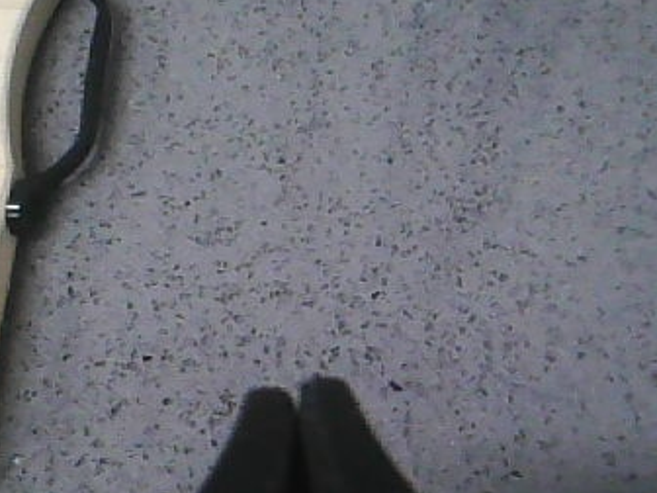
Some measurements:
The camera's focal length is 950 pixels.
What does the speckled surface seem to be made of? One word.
Stone

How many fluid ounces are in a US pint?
16 fluid ounces

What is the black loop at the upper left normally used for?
Probably holding or gripping

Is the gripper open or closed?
It looks closed

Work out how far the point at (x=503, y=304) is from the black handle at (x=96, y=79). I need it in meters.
0.15

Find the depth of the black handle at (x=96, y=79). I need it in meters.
0.31

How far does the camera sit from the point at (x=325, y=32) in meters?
0.33

